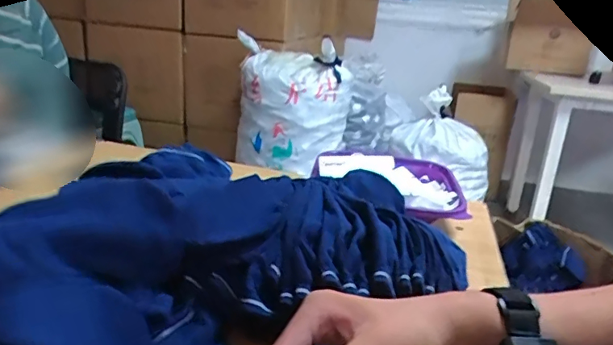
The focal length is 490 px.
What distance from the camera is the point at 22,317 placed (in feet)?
0.91

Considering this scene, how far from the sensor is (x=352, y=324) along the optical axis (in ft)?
0.98

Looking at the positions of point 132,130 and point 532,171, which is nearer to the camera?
point 132,130

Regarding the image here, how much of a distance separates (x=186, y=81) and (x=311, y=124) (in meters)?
0.90

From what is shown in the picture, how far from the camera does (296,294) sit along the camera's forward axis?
340 mm

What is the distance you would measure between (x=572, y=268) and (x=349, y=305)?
4.140 feet

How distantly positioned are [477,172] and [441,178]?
1546mm

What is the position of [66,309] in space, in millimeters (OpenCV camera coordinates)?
(-142, 82, 292)

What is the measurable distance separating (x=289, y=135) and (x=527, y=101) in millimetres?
1449

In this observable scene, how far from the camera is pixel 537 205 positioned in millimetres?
2090

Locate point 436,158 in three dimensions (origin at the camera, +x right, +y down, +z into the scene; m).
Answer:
(0.537, -0.058, 2.025)

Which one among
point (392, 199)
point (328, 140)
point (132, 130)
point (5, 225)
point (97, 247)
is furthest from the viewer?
point (132, 130)

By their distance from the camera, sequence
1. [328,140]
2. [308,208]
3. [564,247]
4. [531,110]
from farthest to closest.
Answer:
[531,110] → [328,140] → [564,247] → [308,208]

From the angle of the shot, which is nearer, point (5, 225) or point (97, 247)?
point (5, 225)

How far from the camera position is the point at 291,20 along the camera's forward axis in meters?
2.15

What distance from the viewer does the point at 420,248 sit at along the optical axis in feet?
1.32

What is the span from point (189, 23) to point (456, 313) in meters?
2.59

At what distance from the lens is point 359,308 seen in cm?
31.0

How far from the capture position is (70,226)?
0.31 meters

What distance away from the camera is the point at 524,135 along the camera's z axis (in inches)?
98.91

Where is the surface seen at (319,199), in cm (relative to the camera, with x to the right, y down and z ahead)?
(1.1, 2.3, 41.9)

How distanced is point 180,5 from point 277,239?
2.41 meters

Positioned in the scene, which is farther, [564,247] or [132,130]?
[132,130]
